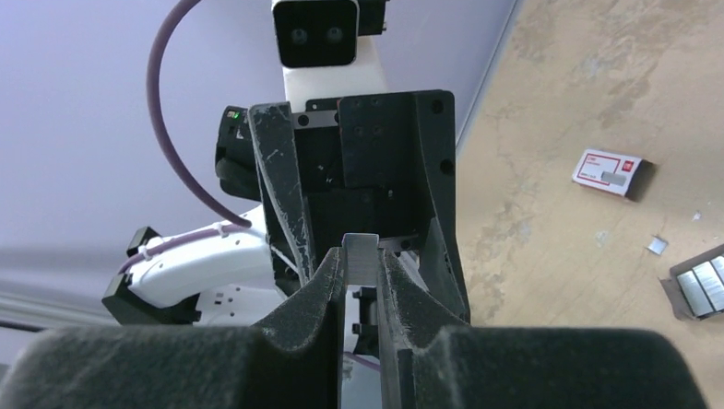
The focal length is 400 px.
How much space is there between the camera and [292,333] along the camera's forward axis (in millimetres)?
73

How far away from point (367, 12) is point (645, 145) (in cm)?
31.7

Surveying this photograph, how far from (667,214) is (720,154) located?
0.058 m

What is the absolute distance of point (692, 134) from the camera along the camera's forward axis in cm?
33.3

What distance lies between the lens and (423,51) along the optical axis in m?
0.733

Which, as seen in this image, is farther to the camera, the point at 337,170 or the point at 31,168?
the point at 31,168

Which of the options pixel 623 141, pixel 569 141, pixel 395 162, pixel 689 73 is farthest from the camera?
pixel 569 141

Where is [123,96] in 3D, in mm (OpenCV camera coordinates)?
(-383, -173, 644)

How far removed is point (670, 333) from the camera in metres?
0.304

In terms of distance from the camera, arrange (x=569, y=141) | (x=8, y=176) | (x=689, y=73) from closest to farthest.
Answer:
(x=689, y=73) → (x=569, y=141) → (x=8, y=176)

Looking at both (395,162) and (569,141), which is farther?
(569,141)

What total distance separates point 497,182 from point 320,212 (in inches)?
16.27

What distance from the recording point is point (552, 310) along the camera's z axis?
415 mm

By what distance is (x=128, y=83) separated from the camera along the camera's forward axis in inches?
25.24

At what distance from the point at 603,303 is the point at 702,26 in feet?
0.864

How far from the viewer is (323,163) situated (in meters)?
0.219

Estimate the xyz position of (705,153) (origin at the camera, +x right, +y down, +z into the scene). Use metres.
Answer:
(0.278, -0.041, 0.319)

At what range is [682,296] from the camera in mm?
297

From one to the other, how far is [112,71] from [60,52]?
2.83 inches

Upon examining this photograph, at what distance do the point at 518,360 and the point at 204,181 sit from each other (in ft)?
2.456

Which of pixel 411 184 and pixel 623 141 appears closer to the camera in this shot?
pixel 411 184

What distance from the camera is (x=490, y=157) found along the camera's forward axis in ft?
1.994

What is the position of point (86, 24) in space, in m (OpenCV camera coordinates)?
(-0.413, -0.270, 0.604)
